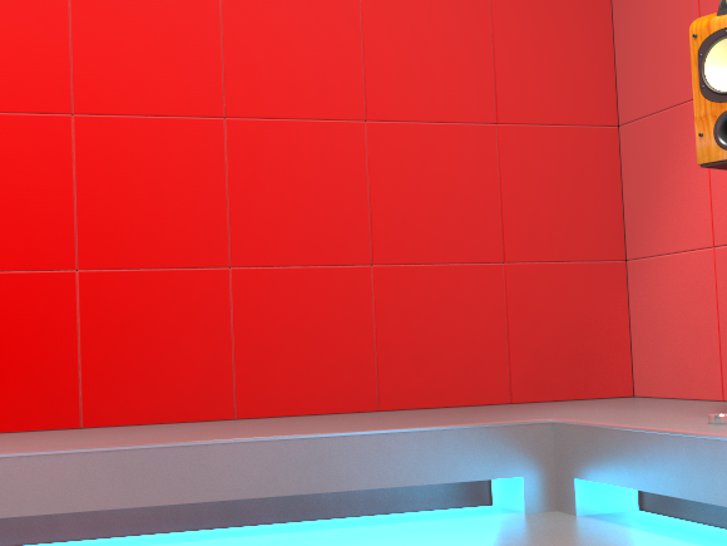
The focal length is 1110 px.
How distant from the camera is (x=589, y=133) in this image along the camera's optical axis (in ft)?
13.6

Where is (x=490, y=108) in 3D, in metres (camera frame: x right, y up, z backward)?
(0.45, 0.59, -4.03)

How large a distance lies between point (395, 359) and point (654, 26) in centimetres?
148

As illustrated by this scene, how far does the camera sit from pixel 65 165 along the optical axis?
3490 mm

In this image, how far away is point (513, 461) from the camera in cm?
307

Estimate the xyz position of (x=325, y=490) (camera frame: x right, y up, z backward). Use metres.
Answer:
(-0.10, -0.56, -2.87)

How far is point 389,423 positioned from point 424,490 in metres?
0.21

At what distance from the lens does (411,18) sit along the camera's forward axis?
3.95m

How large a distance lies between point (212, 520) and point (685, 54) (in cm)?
222

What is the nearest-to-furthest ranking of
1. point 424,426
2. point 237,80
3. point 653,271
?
point 424,426, point 237,80, point 653,271

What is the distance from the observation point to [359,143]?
3.84m

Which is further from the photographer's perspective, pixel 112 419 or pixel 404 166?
pixel 404 166

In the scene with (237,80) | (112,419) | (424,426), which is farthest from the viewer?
(237,80)

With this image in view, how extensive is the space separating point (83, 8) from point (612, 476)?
2.17m

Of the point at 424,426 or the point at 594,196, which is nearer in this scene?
the point at 424,426

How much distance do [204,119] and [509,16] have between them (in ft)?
3.97

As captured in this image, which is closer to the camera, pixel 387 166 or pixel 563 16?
pixel 387 166

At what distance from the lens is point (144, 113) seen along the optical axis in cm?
359

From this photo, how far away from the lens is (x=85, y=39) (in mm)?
3544

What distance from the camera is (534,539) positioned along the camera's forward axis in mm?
2675

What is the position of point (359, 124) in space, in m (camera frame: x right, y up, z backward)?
(-0.02, 0.51, -3.85)

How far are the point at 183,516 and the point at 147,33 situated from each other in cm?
160

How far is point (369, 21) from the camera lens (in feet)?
12.8
